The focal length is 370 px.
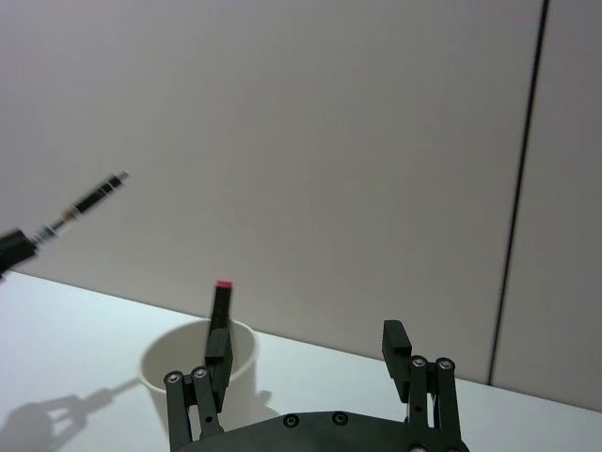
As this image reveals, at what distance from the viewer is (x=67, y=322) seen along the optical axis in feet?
1.847

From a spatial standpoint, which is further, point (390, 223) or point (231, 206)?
point (231, 206)

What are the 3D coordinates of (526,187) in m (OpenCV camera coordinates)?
(0.187, -0.032, 0.304)

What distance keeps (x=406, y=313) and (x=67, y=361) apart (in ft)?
1.444

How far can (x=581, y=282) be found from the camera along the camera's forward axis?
311 millimetres

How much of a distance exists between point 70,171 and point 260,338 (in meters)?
0.381

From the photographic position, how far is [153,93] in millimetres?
436

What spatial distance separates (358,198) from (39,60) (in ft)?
1.552

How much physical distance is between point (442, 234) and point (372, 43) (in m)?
0.182

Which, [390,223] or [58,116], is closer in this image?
[390,223]

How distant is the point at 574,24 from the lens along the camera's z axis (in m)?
0.256

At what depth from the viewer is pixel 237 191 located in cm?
43.7

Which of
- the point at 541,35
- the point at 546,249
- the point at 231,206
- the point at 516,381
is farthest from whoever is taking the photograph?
the point at 231,206

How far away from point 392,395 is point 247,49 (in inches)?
15.03

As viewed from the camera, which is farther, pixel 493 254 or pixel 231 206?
pixel 231 206

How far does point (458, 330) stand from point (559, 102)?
227 millimetres

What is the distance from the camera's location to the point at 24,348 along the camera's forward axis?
51.4 cm

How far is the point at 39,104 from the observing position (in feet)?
1.741

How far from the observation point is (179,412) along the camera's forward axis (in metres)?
0.123

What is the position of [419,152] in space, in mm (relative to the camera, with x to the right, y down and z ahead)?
(108, -66, 331)

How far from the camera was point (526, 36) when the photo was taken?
10.60 inches

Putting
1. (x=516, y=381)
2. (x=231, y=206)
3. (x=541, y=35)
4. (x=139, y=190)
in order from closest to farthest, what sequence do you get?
(x=541, y=35) < (x=516, y=381) < (x=231, y=206) < (x=139, y=190)

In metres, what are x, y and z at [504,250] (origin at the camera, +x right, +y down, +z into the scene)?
(0.183, 0.022, 0.329)
